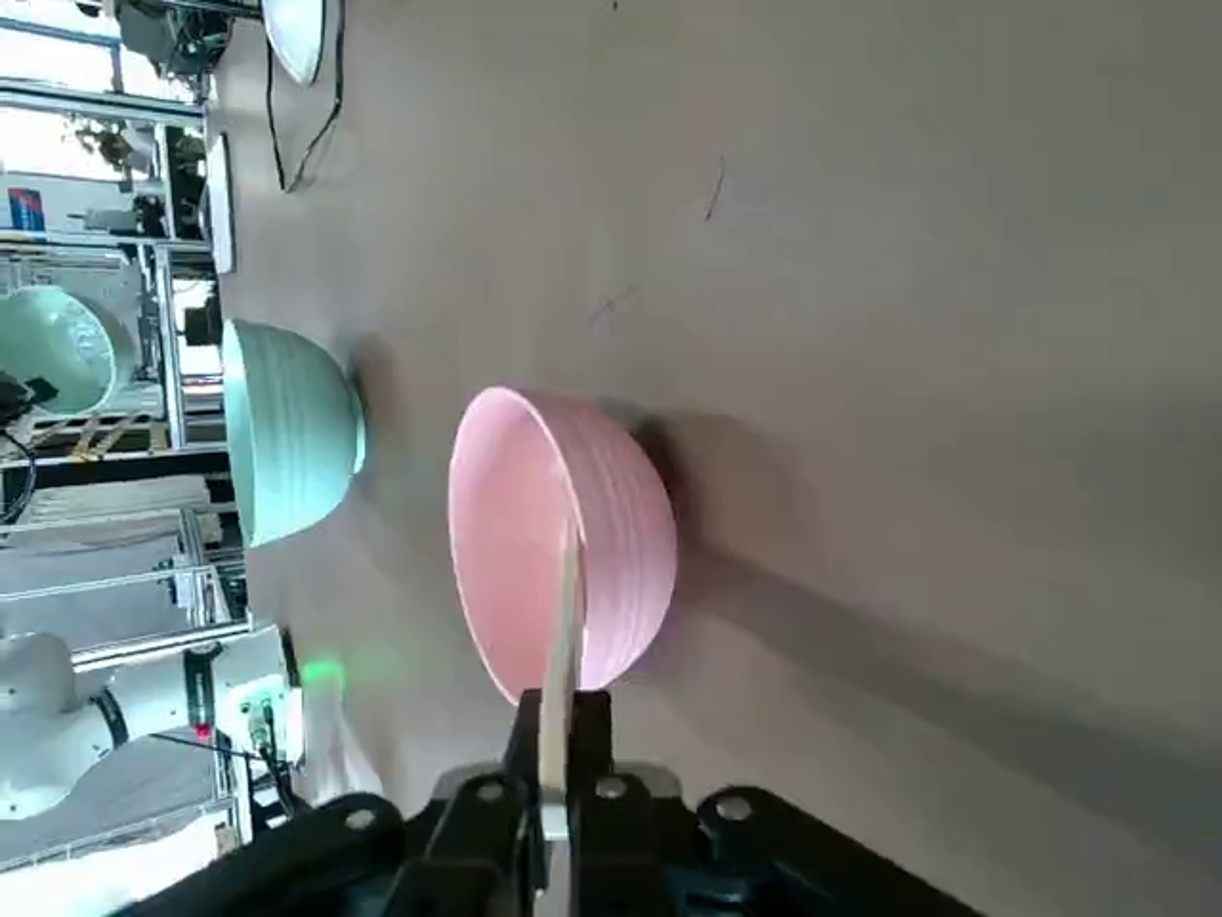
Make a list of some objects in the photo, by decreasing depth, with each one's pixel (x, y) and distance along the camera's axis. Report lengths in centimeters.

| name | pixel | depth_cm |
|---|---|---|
| mint green bowl | [296, 436] | 57.8 |
| pink bowl | [524, 467] | 31.5 |

